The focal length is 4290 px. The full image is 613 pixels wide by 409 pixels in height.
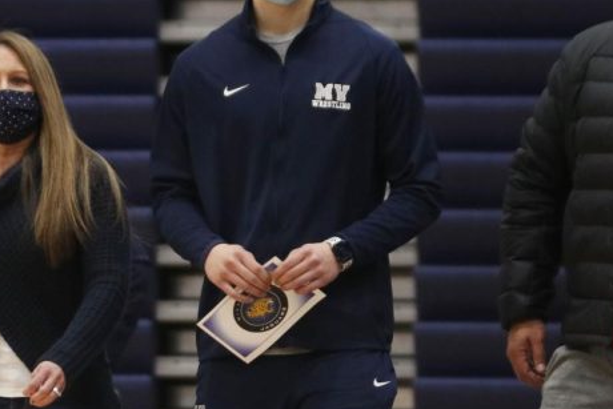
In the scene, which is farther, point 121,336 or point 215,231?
point 121,336

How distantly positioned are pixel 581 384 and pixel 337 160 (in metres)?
0.86

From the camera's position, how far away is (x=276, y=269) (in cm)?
1052

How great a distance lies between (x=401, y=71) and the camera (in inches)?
436

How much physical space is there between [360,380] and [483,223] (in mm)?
5328

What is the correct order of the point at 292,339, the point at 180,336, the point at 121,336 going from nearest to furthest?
the point at 292,339 < the point at 121,336 < the point at 180,336

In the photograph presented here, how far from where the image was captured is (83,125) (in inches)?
642

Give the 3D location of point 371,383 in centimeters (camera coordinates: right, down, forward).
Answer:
(16, 45, 1068)

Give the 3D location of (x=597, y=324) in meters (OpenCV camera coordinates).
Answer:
(0.70, 0.29, 10.36)

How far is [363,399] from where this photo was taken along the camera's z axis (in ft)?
34.8

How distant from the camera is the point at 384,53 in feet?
36.2

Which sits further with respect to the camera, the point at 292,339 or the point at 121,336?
the point at 121,336

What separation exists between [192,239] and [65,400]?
72 cm

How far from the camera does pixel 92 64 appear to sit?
16334mm

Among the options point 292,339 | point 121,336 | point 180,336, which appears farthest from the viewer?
point 180,336

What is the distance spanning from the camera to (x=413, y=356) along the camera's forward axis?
1612 centimetres

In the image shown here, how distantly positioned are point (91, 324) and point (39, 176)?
1.68 ft

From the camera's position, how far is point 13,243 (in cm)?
1124

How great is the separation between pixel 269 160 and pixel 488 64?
209 inches

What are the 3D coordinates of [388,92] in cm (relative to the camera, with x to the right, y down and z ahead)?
(21, -29, 1100)

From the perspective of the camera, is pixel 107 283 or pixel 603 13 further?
pixel 603 13

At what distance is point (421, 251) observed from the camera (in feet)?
52.5

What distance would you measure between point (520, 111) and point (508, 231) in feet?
16.8
